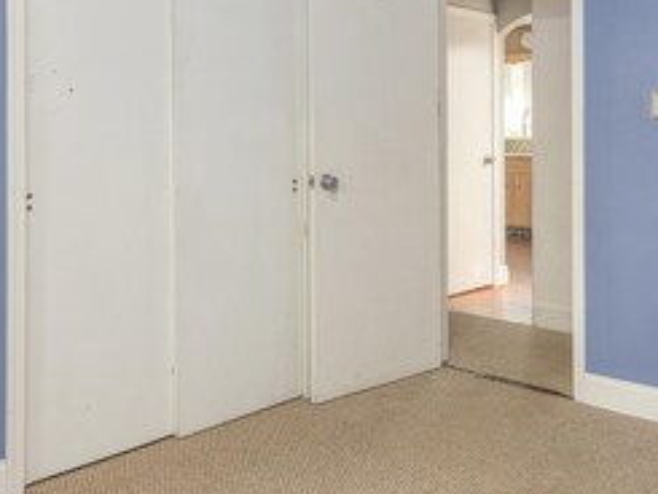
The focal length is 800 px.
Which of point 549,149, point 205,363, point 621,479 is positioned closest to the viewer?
point 621,479

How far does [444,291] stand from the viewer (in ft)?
13.8

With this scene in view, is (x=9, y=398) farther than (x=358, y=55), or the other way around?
(x=358, y=55)

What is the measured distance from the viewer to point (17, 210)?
2778 millimetres

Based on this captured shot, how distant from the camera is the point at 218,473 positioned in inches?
119

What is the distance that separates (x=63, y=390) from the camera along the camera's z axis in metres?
3.03

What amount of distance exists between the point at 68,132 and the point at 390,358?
1.86m

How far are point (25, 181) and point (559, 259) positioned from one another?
3281 millimetres

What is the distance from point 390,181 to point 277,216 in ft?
2.00

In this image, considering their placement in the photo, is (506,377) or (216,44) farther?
(506,377)

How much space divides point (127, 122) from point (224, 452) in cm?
131

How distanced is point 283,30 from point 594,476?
2.23m

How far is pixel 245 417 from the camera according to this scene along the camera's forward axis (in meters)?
3.57

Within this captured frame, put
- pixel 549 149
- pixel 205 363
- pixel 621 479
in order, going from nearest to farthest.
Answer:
1. pixel 621 479
2. pixel 205 363
3. pixel 549 149

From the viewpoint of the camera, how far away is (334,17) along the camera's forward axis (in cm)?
358

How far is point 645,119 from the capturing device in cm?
326

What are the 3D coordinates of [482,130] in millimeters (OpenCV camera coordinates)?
(1190, -904, 5961)

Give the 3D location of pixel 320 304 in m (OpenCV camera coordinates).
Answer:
(-0.02, 0.24, 3.67)

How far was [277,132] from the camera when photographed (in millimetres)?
3581

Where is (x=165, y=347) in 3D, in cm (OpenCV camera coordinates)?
(-62, 38, 332)

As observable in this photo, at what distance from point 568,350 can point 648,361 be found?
1.07m

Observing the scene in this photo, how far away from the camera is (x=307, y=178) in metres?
3.62
